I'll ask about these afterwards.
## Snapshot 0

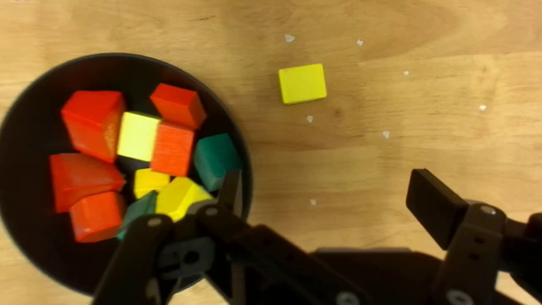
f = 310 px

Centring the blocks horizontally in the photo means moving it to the right.
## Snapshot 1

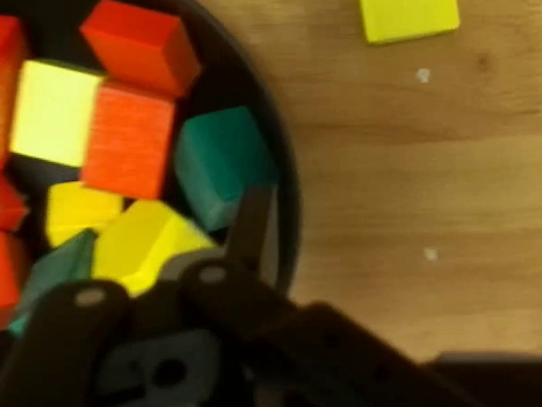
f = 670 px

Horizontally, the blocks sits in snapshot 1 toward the left.
